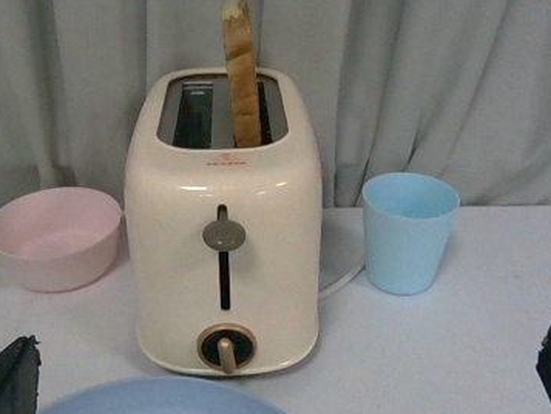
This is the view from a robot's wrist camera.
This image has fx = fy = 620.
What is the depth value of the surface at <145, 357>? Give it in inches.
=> Maybe 17.5 in.
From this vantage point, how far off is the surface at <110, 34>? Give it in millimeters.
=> Estimated at 490 mm.
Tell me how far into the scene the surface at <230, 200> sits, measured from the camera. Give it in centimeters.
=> It's roughly 35.2 cm from the lens.
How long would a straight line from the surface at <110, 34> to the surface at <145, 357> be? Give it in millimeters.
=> About 258 mm, straight-line.
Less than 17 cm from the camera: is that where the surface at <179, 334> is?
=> No.
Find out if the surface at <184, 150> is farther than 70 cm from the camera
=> No.
